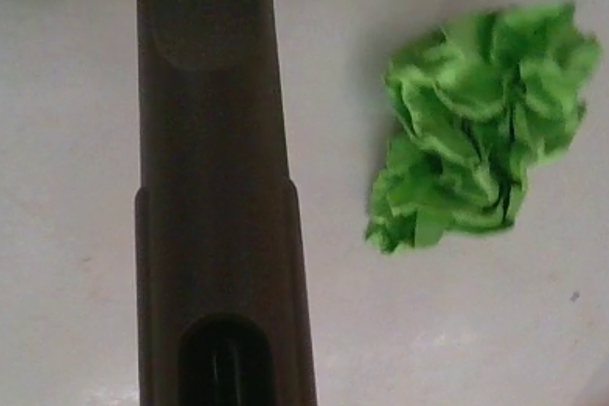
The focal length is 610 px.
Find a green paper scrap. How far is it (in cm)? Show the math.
Position in the image: (483, 91)
Edge pixels: (473, 233), (499, 10)
Apparent size = √((499 - 473)² + (233 - 10)²) = 225 px
True size ≈ 5.6 cm
Distance from the camera = focal length × true size / apparent size = 610 × 5.6 / 225 = 15.2 cm
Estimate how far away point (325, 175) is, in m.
0.177
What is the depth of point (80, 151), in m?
0.164
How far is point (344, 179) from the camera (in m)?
0.178
